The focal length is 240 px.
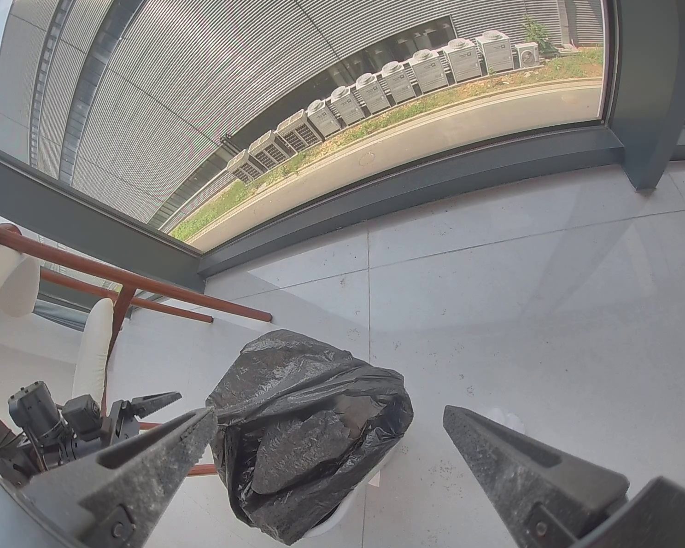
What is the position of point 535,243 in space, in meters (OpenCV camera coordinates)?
(0.369, -0.065, 0.384)

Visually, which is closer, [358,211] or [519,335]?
[519,335]

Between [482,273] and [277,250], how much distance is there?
0.60 metres

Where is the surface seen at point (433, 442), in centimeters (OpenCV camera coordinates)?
(17.2, 30.4, 36.1)

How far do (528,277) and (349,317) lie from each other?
37.5 centimetres

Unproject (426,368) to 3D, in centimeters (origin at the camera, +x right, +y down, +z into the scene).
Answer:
(15.8, 17.2, 40.9)

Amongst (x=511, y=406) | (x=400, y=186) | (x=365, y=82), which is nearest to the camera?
(x=511, y=406)

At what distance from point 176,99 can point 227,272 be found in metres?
0.62

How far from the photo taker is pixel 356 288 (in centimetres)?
55.5

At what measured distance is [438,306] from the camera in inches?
17.27

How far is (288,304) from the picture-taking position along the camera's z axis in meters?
0.65

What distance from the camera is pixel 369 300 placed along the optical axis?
526mm

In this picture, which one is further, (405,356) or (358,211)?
(358,211)

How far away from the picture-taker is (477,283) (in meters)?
0.41

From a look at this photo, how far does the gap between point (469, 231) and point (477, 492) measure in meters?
0.49

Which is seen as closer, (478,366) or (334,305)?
(478,366)

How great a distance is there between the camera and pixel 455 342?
400 mm

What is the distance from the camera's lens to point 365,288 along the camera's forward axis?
54.3cm

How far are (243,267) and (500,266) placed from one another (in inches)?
31.45

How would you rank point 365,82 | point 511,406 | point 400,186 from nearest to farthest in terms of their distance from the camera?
point 511,406 < point 365,82 < point 400,186

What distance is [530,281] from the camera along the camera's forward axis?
36.5cm

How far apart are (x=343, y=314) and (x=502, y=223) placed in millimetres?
400

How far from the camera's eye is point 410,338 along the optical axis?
1.466 feet
